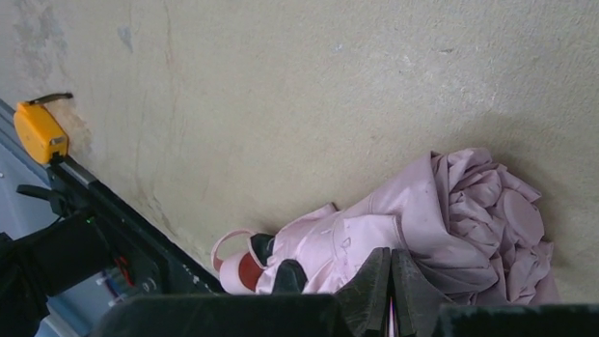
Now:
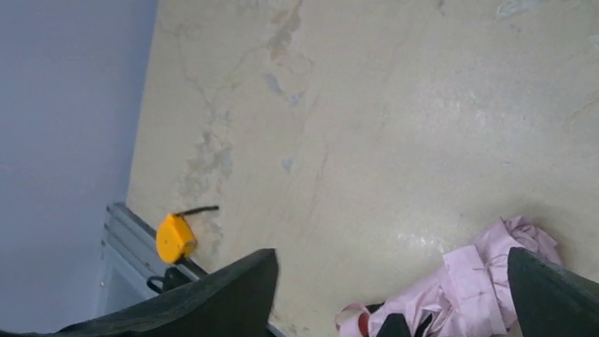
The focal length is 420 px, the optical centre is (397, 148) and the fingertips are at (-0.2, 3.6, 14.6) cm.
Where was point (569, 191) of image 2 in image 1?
[565, 114]
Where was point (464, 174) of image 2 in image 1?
[373, 67]
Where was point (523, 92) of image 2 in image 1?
out of view
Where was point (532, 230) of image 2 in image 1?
[494, 177]
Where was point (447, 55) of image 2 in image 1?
out of view
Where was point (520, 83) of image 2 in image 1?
out of view
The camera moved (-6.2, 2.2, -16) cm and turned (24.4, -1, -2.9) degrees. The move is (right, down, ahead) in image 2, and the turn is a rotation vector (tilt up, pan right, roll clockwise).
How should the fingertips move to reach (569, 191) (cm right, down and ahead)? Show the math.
Match in image 1: (565, 114)
Lens distortion: small
Corrected for the turn = (565, 114) rotated by (-24.4, 1, 2.9) degrees = (582, 309)
Shift in y = 309 - 191 = 118 px
Pixels from centre = 309 - 148 = 161 px
Depth = (focal length × move down - pixels from centre × move ahead) / shift = (420 × 2.2 - 161 × (-16)) / 118 = (924 - (-2576)) / 118 = 3500 / 118 = 29.7 cm
Right of the camera = (x - centre x) × depth / focal length = (569 - 397) × 29.7 / 420 = 12.2 cm
Down from the camera = (y - centre y) × depth / focal length = (191 - 148) × 29.7 / 420 = 3.0 cm
From the fingertips = (right, down, depth) - fingertips = (12.2, 3.0, 29.7) - (-0.2, 3.6, 14.6) = (12.4, -0.6, 15.1) cm
Would the fingertips close on that exact spot? no
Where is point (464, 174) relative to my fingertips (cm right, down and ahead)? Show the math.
Match in image 1: (373, 67)
Lens distortion: small
Corrected for the turn = (373, 67) rotated by (-24.4, 1, 2.9) degrees = (380, 248)
Shift in x = 380 - 464 = -84 px
Pixels from centre = 380 - 397 = -17 px
Depth = (focal length × move right - pixels from centre × move ahead) / shift = (420 × (-6.2) - (-17) × (-16)) / (-84) = (-2604 - 272) / (-84) = -2876 / (-84) = 34.2 cm
Right of the camera = (x - centre x) × depth / focal length = (464 - 397) × 34.2 / 420 = 5.5 cm
Down from the camera = (y - centre y) × depth / focal length = (174 - 148) × 34.2 / 420 = 2.1 cm
From the fingertips = (right, down, depth) - fingertips = (5.5, 2.1, 34.2) - (-0.2, 3.6, 14.6) = (5.7, -1.5, 19.6) cm
Would the fingertips close on that exact spot? no
